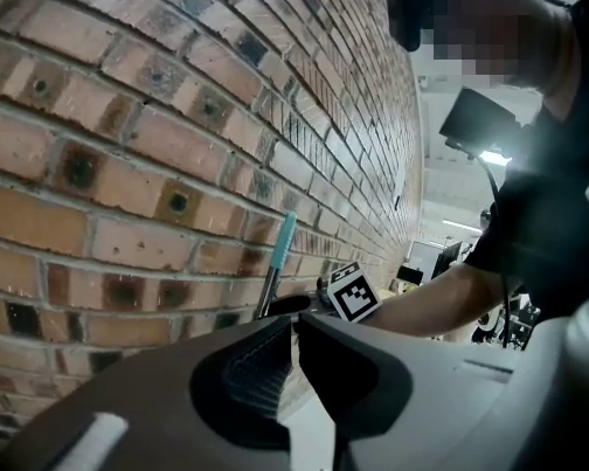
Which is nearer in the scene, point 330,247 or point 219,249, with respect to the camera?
point 219,249

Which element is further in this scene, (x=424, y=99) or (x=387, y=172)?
(x=424, y=99)

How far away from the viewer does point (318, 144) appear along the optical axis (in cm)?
33.7

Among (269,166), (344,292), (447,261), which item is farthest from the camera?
(447,261)

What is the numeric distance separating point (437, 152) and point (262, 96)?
326.7 centimetres

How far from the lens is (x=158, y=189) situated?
16.2cm

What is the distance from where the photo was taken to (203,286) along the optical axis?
23.7 cm

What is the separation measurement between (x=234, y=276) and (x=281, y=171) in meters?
0.191

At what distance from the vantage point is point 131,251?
0.155 meters

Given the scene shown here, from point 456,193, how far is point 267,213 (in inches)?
181.74

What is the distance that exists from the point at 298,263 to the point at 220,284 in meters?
0.189

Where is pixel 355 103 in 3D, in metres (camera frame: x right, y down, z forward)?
(0.171, -0.366, 0.403)

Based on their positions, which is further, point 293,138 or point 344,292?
point 293,138

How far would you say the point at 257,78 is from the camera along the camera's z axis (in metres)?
0.198

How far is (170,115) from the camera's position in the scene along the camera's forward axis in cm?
14.3

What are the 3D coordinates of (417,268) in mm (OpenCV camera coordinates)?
(2514, 691, 3167)

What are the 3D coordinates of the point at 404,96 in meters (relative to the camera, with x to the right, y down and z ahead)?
(0.669, -0.832, 0.783)

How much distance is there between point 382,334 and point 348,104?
0.503 meters

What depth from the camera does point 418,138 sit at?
1433mm

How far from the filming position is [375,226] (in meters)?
0.817

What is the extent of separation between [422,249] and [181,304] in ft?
14.057

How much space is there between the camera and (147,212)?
15.9 cm

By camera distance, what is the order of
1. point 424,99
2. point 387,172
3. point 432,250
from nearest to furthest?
1. point 387,172
2. point 424,99
3. point 432,250
